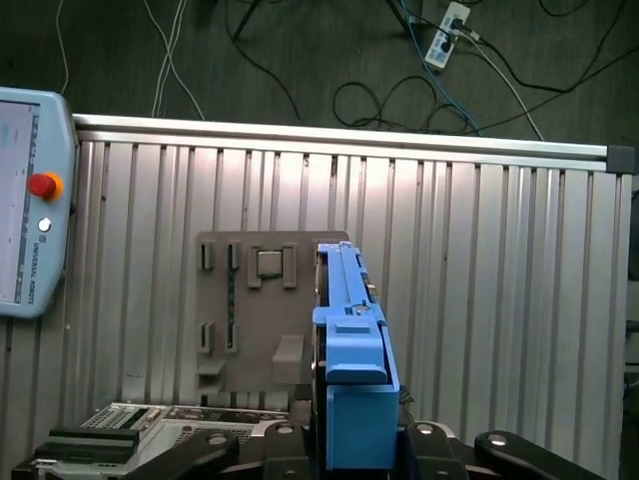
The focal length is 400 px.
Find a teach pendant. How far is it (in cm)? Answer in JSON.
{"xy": [25, 200], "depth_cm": 51.1}
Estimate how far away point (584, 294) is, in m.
0.544
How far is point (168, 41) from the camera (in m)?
1.368
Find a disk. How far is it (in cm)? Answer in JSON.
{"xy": [349, 341], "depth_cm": 11.7}
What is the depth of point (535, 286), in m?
0.544
